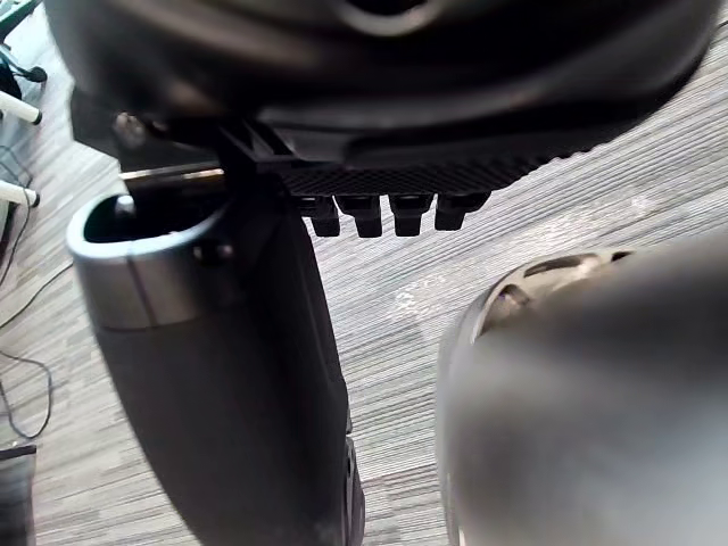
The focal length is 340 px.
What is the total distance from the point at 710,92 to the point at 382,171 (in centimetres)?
67.1

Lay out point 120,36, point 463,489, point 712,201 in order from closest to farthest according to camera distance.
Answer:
point 120,36
point 463,489
point 712,201

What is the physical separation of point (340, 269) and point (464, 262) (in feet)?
0.77

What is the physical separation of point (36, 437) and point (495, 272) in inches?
51.51

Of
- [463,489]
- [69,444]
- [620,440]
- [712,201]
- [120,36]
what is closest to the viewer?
[120,36]

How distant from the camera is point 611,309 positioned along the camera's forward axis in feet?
0.31

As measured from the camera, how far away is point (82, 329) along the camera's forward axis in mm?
942

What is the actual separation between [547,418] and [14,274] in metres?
1.64

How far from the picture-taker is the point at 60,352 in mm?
963

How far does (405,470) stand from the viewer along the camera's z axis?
21.50 inches

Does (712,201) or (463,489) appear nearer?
(463,489)

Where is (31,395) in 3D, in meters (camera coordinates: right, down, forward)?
(-1.010, 0.345, 0.988)

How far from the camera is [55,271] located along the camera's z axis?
40.80 inches

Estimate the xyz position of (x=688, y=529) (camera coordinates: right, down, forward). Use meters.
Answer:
(0.052, 0.041, 0.054)

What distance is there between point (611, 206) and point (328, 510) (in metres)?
0.58

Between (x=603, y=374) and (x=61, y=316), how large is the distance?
132.8cm

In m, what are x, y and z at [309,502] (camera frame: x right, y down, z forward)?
(-0.011, 0.040, 0.061)

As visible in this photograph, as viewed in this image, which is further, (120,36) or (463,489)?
(463,489)

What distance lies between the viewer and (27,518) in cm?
91.5

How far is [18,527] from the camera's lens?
3.034ft

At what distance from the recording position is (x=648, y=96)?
0.05 meters

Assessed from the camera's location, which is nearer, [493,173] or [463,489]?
[493,173]

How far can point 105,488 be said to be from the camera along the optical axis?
2.665 ft
